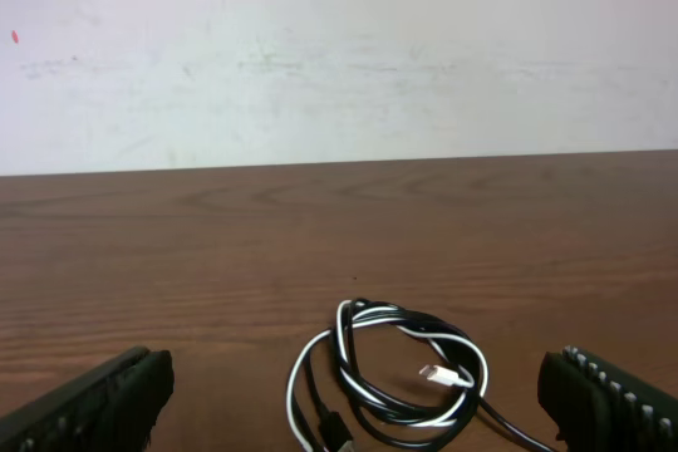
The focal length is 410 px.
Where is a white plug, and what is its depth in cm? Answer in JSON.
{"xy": [446, 374], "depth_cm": 29.0}
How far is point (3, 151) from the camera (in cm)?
48.2
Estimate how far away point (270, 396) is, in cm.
27.6
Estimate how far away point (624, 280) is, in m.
0.42
